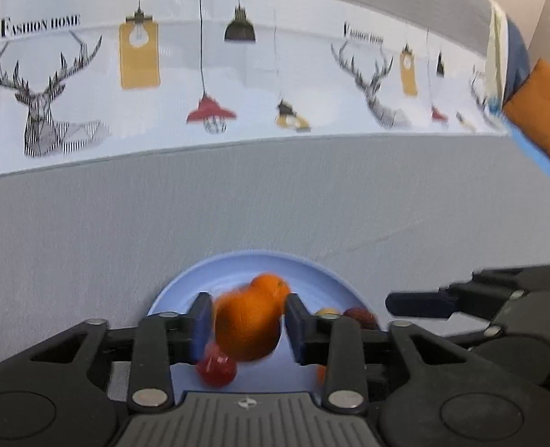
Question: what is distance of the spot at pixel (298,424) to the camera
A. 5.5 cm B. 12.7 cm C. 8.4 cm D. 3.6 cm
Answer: A

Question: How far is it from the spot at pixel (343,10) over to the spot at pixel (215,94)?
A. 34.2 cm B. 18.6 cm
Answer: A

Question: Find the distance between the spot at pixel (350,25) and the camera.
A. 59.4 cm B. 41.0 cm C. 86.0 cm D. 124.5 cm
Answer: A

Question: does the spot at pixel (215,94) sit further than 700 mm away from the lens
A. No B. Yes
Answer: A

